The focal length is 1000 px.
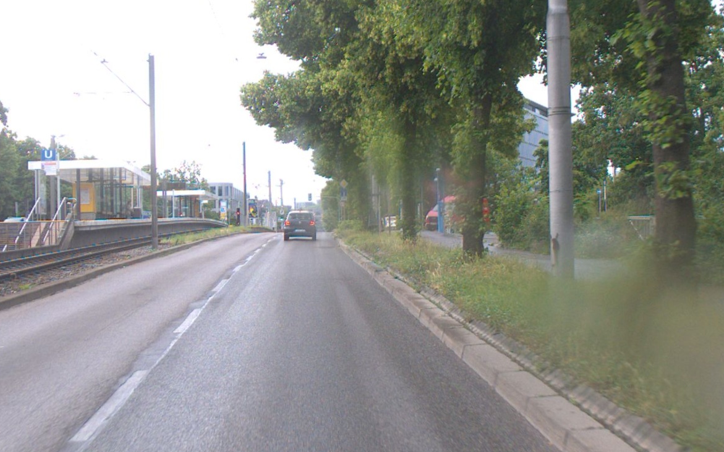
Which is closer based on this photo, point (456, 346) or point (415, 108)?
point (456, 346)

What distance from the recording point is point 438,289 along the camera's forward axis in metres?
15.6

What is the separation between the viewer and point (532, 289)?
14.4 m

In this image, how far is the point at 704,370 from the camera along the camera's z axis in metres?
7.16

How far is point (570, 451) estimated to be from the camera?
6589mm

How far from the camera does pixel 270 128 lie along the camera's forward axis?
50.8 meters

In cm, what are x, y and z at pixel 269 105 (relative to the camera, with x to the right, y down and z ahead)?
(-470, -582, 5039)

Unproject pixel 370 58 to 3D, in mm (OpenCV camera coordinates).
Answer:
(231, -4585, 28544)

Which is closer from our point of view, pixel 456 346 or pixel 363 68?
pixel 456 346

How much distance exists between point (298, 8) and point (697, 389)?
2529cm

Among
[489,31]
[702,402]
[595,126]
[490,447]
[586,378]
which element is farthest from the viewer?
[595,126]

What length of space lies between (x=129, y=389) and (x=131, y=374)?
31.3 inches

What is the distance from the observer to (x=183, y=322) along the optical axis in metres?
13.8

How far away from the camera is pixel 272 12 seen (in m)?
30.3

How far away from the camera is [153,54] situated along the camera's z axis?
3940cm

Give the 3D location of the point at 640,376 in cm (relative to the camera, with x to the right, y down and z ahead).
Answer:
(198, 102, 724)

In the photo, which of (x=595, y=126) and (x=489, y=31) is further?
(x=595, y=126)

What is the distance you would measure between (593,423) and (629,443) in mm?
533

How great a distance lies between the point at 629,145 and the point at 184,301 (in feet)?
165

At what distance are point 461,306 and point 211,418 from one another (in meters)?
6.05

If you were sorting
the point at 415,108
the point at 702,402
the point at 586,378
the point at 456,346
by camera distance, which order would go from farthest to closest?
1. the point at 415,108
2. the point at 456,346
3. the point at 586,378
4. the point at 702,402

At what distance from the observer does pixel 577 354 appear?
8.28 metres

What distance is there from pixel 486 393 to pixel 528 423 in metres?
1.11
